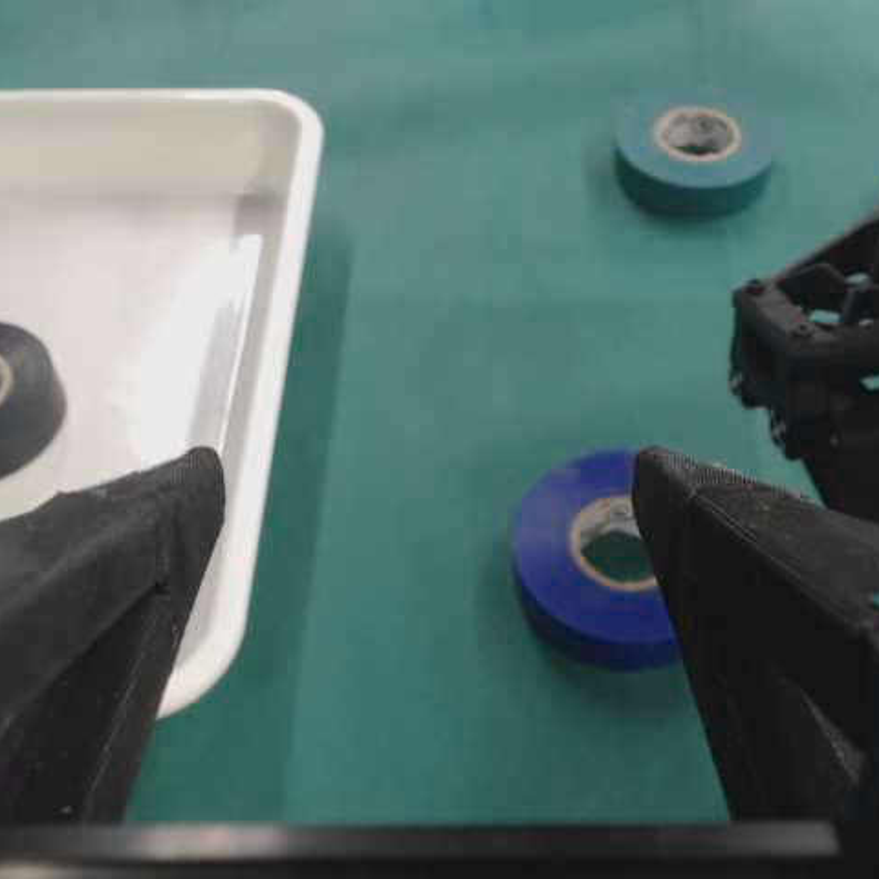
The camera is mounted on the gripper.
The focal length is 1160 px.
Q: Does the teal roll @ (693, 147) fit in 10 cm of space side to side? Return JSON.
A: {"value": true}
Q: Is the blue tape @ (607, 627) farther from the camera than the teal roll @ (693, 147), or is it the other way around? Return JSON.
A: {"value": "teal roll"}
